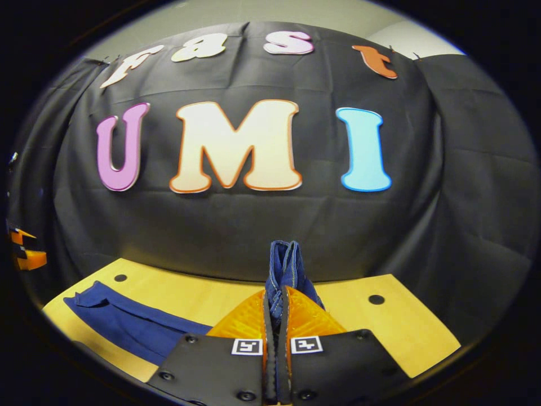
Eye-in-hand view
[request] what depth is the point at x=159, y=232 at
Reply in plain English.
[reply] It's roughly 47.8 cm from the lens.
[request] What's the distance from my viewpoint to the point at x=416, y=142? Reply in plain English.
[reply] Depth: 45.6 cm.
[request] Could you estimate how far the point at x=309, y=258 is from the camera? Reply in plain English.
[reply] It's 49.9 cm away.
